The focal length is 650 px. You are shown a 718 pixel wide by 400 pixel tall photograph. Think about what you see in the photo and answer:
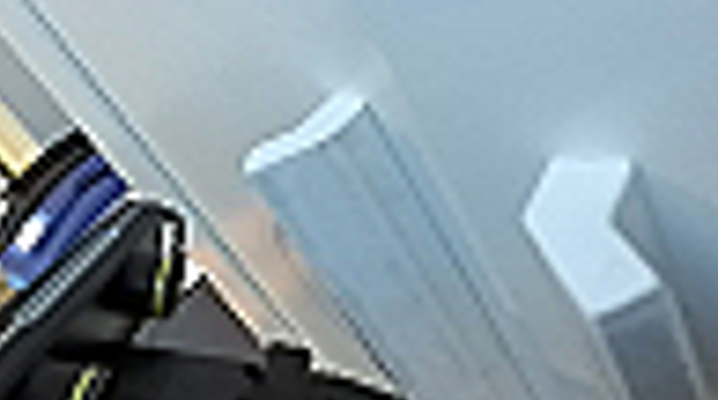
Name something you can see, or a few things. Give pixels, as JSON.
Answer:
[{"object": "small white handles", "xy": [403, 285]}]

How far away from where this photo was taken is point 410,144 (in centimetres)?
15.2

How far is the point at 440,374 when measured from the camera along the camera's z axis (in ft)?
0.59

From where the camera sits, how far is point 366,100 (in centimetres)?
15.1

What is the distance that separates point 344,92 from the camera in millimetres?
157

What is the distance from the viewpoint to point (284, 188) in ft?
0.51

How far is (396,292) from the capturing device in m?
0.17

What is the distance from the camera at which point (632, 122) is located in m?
0.10

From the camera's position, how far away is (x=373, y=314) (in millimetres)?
171
